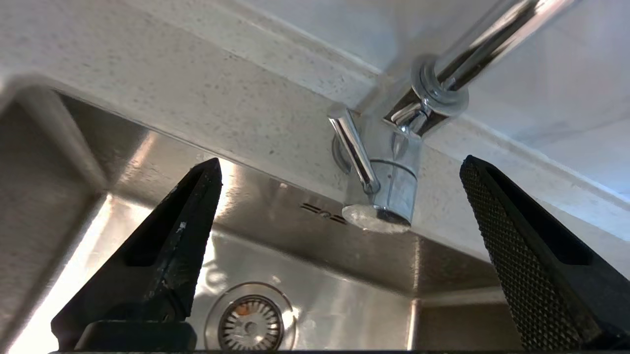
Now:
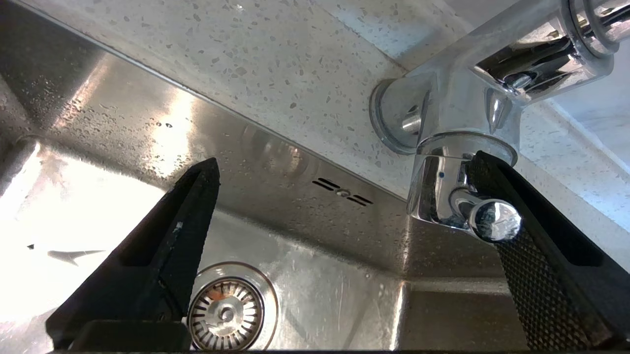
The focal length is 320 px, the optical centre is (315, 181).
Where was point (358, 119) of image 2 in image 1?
[324, 156]
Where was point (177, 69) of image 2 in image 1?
[192, 137]
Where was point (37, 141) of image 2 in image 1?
[109, 193]
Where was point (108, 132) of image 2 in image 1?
[155, 181]
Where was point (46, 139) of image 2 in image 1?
[114, 191]
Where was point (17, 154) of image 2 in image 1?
[96, 202]
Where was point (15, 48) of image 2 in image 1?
[101, 134]
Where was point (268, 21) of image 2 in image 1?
[253, 97]
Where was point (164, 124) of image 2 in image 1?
hidden
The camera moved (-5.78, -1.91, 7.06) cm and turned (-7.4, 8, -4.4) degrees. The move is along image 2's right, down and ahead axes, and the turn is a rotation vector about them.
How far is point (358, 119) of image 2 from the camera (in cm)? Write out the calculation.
Match in image 1: (324, 156)
Lens distortion: small
With the camera's turn undone = (324, 156) rotated by (7.4, -8, 4.4) degrees = (282, 113)
Shift in x = 282 − 358 = -76 px
Pixels from centre = 282 − 315 = -33 px
Depth = (focal length × move right − pixels from centre × move ahead) ÷ shift = (320 × (-5.78) − (-33) × 7.06) ÷ (-76) = (-1849.6 − (-232.98)) ÷ (-76) = -1616.62 ÷ (-76) = 21.3 cm
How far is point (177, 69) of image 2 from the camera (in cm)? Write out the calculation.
Match in image 1: (192, 137)
Lens distortion: small
With the camera's turn undone = (192, 137) rotated by (7.4, -8, 4.4) degrees = (139, 77)
Shift in x = 139 − 177 = -38 px
Pixels from centre = 139 − 315 = -176 px
Depth = (focal length × move right − pixels from centre × move ahead) ÷ shift = (320 × (-5.78) − (-176) × 7.06) ÷ (-38) = (-1849.6 − (-1242.56)) ÷ (-38) = -607.04 ÷ (-38) = 16.0 cm
